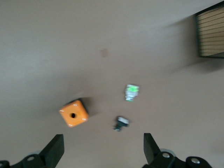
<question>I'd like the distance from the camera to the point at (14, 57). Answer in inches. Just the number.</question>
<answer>20</answer>
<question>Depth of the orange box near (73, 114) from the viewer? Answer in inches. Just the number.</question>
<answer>20</answer>
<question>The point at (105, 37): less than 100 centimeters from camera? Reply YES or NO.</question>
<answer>YES</answer>
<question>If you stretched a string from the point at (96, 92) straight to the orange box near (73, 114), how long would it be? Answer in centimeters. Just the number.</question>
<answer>12</answer>
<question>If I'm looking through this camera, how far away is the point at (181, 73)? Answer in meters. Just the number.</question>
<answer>0.53</answer>
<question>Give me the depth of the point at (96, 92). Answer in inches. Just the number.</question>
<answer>21</answer>
